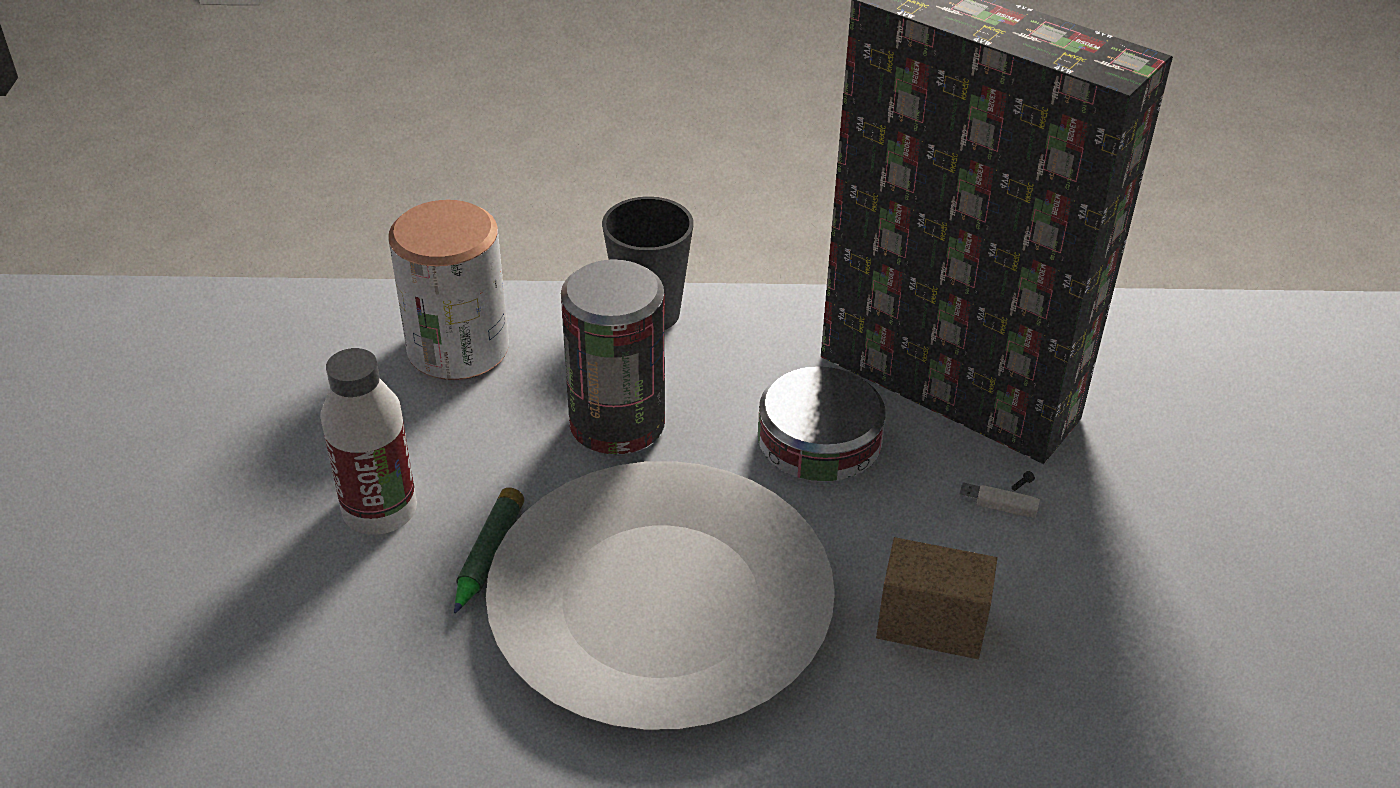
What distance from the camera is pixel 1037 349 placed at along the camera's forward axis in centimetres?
94.7

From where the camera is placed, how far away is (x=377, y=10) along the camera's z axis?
2.765 m

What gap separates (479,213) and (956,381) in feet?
1.139

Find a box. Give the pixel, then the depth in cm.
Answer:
(936,598), 85.1 cm

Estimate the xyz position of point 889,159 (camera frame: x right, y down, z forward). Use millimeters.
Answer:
(120, -149, 937)

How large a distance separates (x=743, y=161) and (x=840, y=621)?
1590mm

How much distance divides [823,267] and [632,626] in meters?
1.365

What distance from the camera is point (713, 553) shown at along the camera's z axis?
3.058 feet

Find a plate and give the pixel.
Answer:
[660,595]

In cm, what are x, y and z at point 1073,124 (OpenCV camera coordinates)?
(21.2, -15.3, 83.9)

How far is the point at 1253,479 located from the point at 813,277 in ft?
4.016

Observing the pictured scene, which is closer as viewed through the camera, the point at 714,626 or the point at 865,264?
the point at 714,626

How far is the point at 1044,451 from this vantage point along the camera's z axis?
39.04 inches

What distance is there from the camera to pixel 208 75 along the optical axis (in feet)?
8.480

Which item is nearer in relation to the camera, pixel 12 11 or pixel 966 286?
pixel 966 286

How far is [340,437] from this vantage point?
890 mm

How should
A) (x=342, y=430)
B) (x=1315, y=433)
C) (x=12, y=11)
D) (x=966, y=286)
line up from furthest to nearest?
(x=12, y=11), (x=1315, y=433), (x=966, y=286), (x=342, y=430)

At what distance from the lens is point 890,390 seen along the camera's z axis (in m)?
1.052

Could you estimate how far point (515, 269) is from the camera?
218.3cm
